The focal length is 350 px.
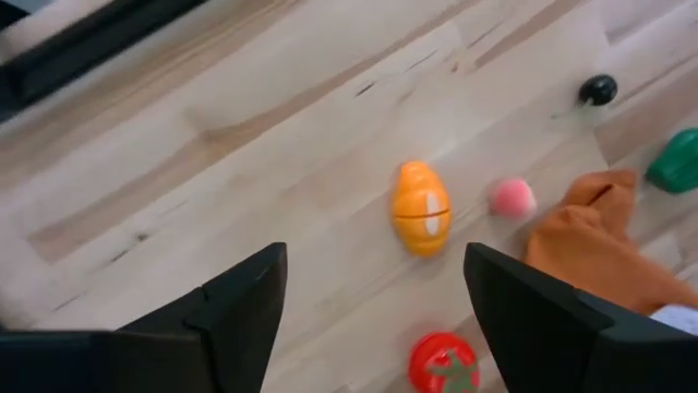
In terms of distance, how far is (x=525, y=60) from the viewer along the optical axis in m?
0.28

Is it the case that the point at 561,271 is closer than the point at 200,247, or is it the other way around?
the point at 200,247

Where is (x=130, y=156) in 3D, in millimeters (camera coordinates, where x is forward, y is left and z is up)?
(247, 156, 30)

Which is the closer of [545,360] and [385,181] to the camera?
[545,360]

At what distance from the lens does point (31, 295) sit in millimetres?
251

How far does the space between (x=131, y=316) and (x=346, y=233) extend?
6.84 inches

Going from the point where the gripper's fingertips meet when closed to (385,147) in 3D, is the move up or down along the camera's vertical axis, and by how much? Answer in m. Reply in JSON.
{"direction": "up", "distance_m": 0.059}

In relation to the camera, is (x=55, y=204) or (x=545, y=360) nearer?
(x=545, y=360)

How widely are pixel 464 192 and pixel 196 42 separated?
23.0cm

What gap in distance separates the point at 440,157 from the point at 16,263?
0.32 metres

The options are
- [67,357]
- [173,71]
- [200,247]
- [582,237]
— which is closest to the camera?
[67,357]

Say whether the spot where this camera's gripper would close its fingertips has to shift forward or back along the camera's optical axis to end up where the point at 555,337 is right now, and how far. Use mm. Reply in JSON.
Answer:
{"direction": "back", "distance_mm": 42}

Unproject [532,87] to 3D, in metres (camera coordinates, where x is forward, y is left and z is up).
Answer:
(0.286, -0.148, 0.091)

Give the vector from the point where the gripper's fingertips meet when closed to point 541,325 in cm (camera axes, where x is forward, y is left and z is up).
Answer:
(-3.8, -2.9, -0.7)

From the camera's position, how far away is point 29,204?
0.794ft

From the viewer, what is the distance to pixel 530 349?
75mm

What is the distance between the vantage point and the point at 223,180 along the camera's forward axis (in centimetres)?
26.0

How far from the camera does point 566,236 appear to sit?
287mm

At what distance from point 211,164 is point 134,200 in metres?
0.06

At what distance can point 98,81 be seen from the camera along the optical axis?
237mm

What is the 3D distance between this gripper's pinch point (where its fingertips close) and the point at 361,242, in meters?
0.17

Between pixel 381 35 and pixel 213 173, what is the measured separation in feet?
0.53

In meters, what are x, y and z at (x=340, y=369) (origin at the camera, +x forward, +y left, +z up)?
(0.296, 0.009, -0.143)

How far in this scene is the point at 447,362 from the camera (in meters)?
0.26

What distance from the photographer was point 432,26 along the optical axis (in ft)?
0.88

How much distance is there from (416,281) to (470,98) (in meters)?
0.15

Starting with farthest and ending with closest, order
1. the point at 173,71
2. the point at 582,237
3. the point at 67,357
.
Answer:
1. the point at 582,237
2. the point at 173,71
3. the point at 67,357
